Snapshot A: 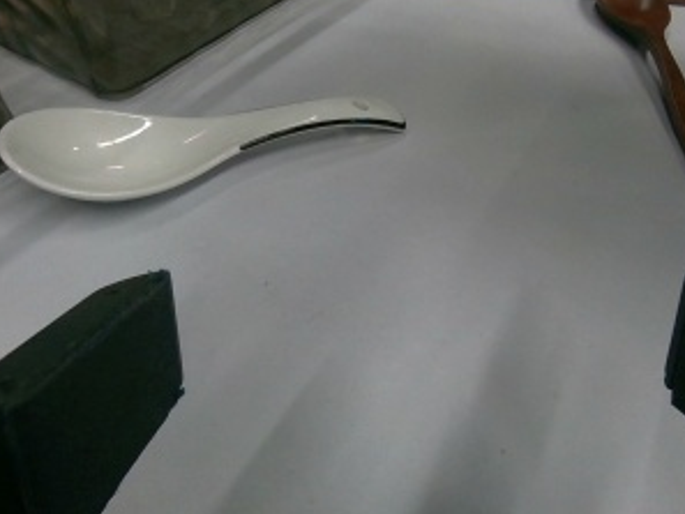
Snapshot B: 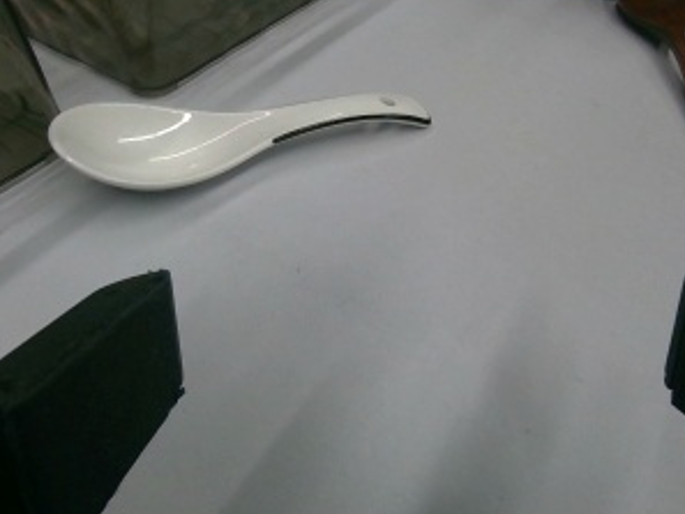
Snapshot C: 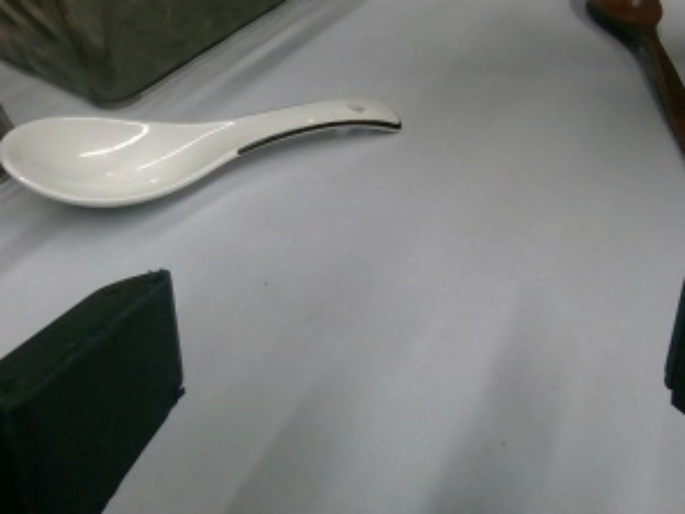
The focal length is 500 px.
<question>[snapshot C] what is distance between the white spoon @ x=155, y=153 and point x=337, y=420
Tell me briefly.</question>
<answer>Point x=337, y=420 lies at a distance from the white spoon @ x=155, y=153 of about 110 millimeters.</answer>
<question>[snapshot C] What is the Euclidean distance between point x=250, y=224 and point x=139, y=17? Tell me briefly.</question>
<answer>Point x=250, y=224 and point x=139, y=17 sit about 92 millimeters from each other.</answer>
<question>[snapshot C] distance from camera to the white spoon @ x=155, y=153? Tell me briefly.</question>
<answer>The z-distance from the camera to the white spoon @ x=155, y=153 is 176 millimeters.</answer>
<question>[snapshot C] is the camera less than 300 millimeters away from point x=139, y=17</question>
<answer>yes</answer>
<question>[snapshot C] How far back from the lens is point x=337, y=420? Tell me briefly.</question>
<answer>In camera coordinates, point x=337, y=420 has a depth of 131 millimeters.</answer>
